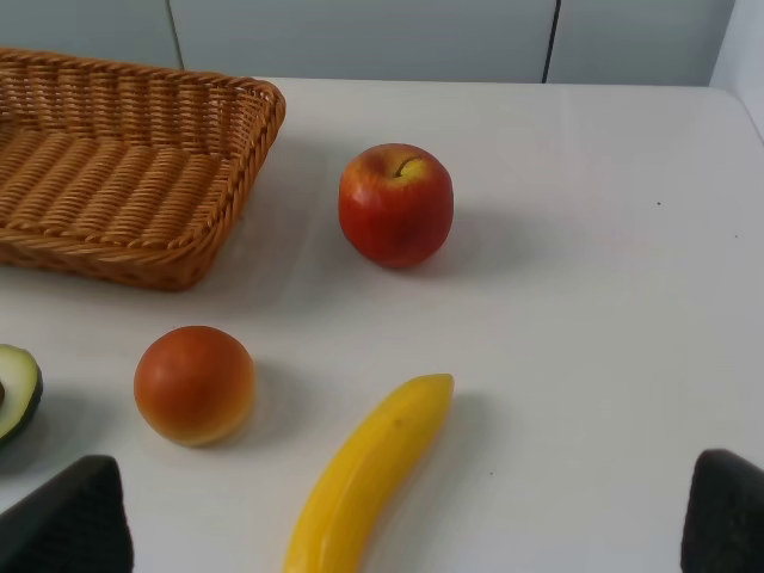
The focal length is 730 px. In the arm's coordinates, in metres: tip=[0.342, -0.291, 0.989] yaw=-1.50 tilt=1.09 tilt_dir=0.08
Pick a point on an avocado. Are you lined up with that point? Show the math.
Avocado: pixel (13, 392)
Where the gripper would land if lowered vertically: below the image
Error right in the image ≈ -0.203 m
Error up in the image ≈ 0.166 m
Image right, in the arm's axes = (cos(yaw), sin(yaw)) = (cos(-1.50), sin(-1.50)) = (0.071, -0.997)
Image up, in the arm's axes = (-sin(yaw), cos(yaw)) = (0.997, 0.071)
Move = error right * image right + error up * image up = -0.203 * (0.071, -0.997) + 0.166 * (0.997, 0.071) = (0.151, 0.214) m
New position = tip + move = (0.342, -0.291) + (0.151, 0.214) = (0.493, -0.077) m
Distance to move = sqrt(0.151^2 + 0.214^2) = 0.262 m
Lined up (within 0.02 m)? 0.262 >= 0.02, so no
